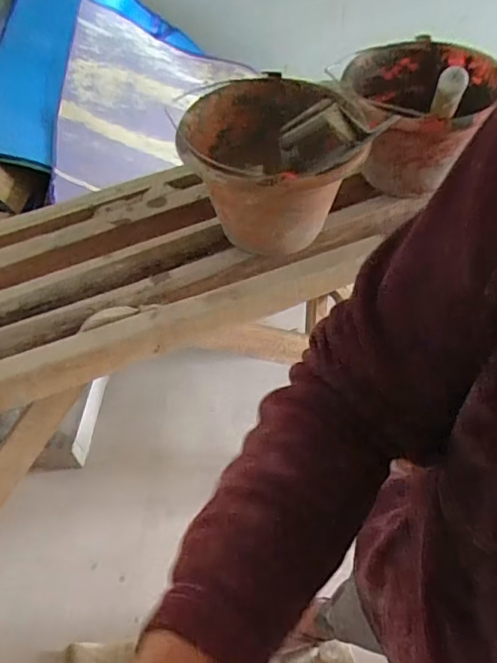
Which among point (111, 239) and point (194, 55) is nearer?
point (111, 239)

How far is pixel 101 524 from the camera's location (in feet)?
4.587

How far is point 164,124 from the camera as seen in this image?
6.072ft

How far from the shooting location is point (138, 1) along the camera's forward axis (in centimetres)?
183.5

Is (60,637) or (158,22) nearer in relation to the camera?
(60,637)

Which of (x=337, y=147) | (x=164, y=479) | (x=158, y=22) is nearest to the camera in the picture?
(x=337, y=147)

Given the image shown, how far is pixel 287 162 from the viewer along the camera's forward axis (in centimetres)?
74.4

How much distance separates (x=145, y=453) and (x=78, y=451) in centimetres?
18.9

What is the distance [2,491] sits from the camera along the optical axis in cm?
85.3

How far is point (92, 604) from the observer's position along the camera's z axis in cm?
130.4

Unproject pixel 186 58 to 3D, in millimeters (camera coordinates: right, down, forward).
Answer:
(-235, -1039, 2004)

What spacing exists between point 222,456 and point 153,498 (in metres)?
0.230

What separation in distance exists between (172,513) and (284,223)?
1018mm

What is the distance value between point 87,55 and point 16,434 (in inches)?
58.00

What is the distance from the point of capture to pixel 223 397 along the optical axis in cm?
159.0

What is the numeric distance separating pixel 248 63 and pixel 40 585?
6.759 feet

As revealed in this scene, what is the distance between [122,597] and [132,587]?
0.108 feet

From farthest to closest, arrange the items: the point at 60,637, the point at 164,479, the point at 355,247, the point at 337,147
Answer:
the point at 164,479
the point at 60,637
the point at 355,247
the point at 337,147

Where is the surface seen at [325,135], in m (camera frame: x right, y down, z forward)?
(0.096, -0.241, 0.649)

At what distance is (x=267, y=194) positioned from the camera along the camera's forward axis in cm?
65.5

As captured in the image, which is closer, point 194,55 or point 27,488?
point 27,488

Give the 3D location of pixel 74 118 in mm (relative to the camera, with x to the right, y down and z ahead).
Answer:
(-604, -739, 1827)

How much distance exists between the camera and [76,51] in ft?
5.802
